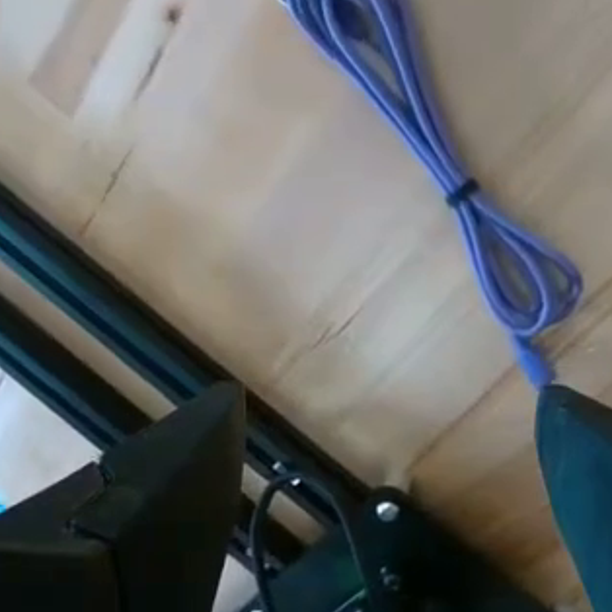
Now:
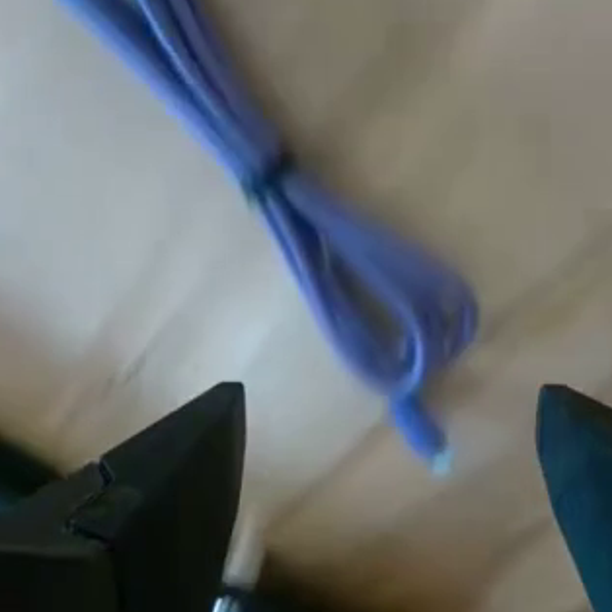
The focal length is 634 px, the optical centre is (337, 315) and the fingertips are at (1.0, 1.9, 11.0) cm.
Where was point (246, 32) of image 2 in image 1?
[458, 111]
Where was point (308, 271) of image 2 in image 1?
[480, 253]
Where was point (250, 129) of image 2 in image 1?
[455, 164]
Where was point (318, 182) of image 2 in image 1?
[489, 198]
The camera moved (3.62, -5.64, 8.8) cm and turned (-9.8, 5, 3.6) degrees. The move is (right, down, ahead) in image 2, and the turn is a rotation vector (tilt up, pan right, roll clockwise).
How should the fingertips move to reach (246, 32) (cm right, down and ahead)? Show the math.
Same point in image 1: (458, 111)
Lens distortion: small
Without the rotation = (458, 111) rotated by (9.8, -5, -3.6) degrees = (391, -20)
Shift in x = 391 - 246 = 145 px
Pixels from centre = 391 - 337 = 54 px
Depth = (focal length · move right - pixels from centre · move ahead) / shift = (634 · 3.62 - 54 · 8.8) / 145 = (2295.08 - 475.2) / 145 = 1819.88 / 145 = 12.6 cm
Right of the camera = (x - centre x) · depth / focal length = (246 - 337) · 12.6 / 634 = -1.8 cm
Down from the camera = (y - centre y) · depth / focal length = (32 - 315) · 12.6 / 634 = -5.6 cm
Offset = (right, down, depth) - fingertips = (-1.8, -5.6, 12.6) - (1.0, 1.9, 11.0) = (-2.8, -7.5, 1.6) cm
Between the fingers? no
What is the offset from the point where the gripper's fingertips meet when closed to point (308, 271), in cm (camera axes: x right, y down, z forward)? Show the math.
Same point in image 1: (480, 253)
Lens distortion: small
Without the rotation = (480, 253) rotated by (9.8, -5, -3.6) degrees = (419, 135)
Shift in y = 135 - 271 = -136 px
Pixels from centre = 135 - 315 = -180 px
Depth = (focal length · move down - pixels from centre · move ahead) / shift = (634 · (-5.64) - (-180) · 8.8) / (-136) = (-3575.76 - (-1584)) / (-136) = -1991.76 / (-136) = 14.6 cm
Right of the camera = (x - centre x) · depth / focal length = (308 - 337) · 14.6 / 634 = -0.7 cm
Down from the camera = (y - centre y) · depth / focal length = (271 - 315) · 14.6 / 634 = -1.0 cm
Offset = (right, down, depth) - fingertips = (-0.7, -1.0, 14.6) - (1.0, 1.9, 11.0) = (-1.7, -2.9, 3.6) cm
Between the fingers? no
